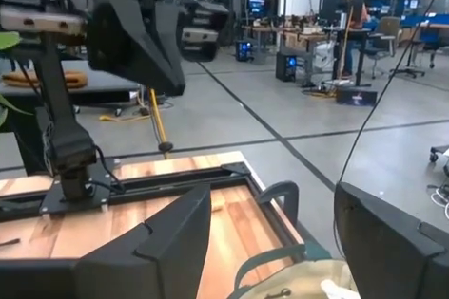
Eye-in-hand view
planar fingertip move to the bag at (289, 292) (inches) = right 1.4, down 8.0
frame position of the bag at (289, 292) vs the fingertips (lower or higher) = lower
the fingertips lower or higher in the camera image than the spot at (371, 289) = higher
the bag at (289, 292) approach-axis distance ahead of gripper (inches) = 5.9
